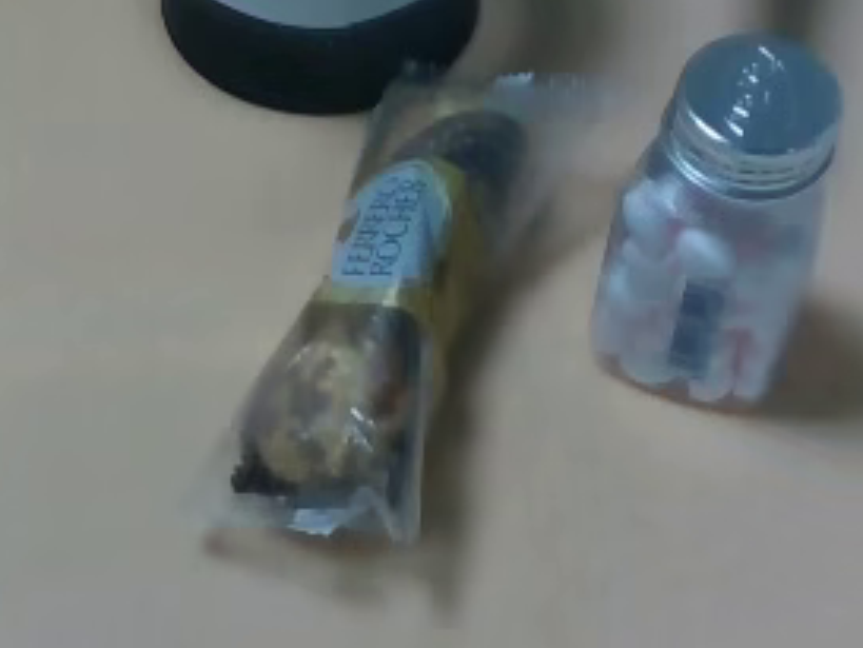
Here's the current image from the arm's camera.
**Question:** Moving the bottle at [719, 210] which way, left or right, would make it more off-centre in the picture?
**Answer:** Right.

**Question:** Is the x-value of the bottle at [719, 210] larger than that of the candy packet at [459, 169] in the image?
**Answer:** Yes.

